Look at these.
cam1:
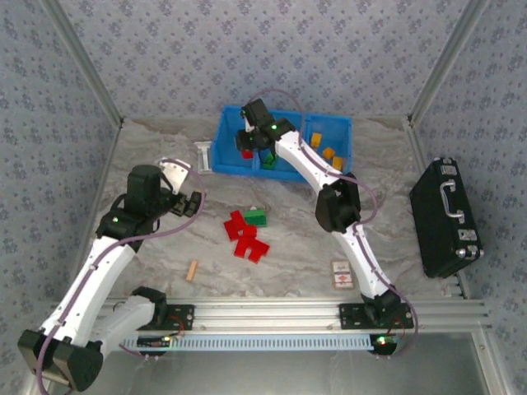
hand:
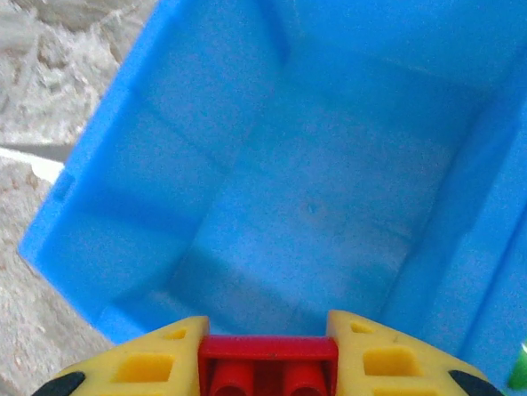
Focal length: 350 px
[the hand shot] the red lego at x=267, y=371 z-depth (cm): 8.0
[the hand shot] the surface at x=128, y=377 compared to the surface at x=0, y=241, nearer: surface at x=128, y=377
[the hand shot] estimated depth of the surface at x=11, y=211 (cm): 29.1
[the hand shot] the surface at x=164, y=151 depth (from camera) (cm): 17.4
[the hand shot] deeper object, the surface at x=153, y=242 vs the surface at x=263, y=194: surface at x=263, y=194
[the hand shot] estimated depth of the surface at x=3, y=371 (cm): 25.7
